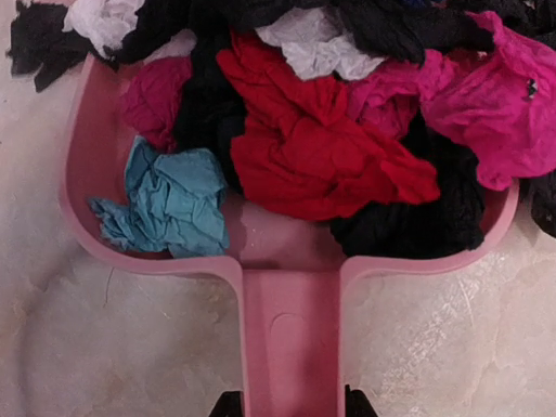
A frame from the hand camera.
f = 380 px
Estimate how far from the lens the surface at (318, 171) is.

Approx. 9.4 cm.

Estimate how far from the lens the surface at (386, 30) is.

Approx. 8.8 cm.

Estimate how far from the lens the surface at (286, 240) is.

Approx. 12.4 cm.

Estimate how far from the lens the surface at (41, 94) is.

Approx. 14.0 cm.

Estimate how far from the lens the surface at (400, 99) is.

Approx. 9.6 cm.

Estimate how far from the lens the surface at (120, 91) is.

Approx. 13.2 cm.

